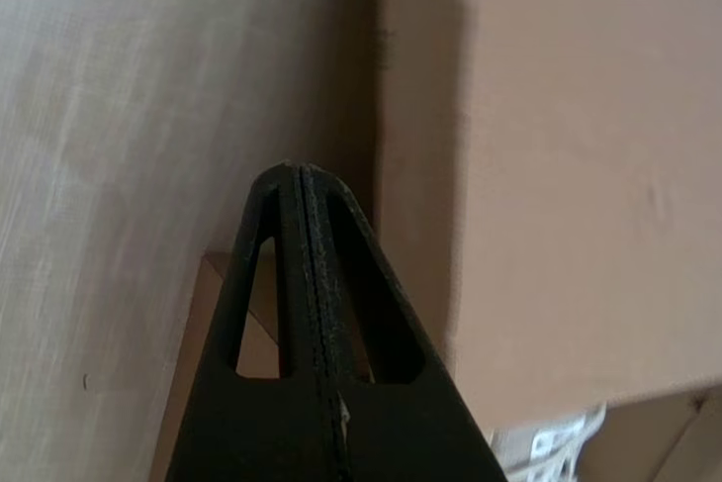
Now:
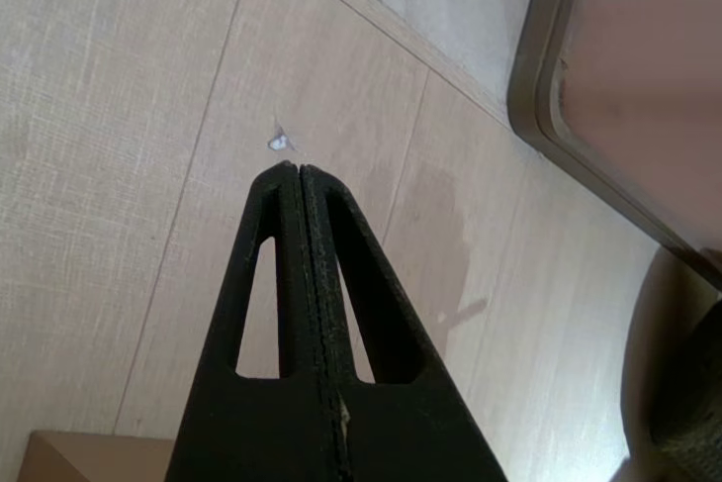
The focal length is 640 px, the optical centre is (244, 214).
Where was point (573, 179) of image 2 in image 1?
out of view
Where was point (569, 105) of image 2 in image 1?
out of view
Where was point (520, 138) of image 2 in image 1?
out of view
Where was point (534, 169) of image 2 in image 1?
out of view
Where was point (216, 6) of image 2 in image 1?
out of view
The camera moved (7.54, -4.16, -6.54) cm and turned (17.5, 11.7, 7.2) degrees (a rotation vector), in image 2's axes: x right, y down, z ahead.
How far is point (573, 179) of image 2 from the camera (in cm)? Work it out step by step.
Match in image 1: out of view, so can't triangulate
Depth by eye: about 63.0 cm
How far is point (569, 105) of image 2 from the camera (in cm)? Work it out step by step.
Match in image 1: out of view, so can't triangulate
Depth by eye: about 51.1 cm
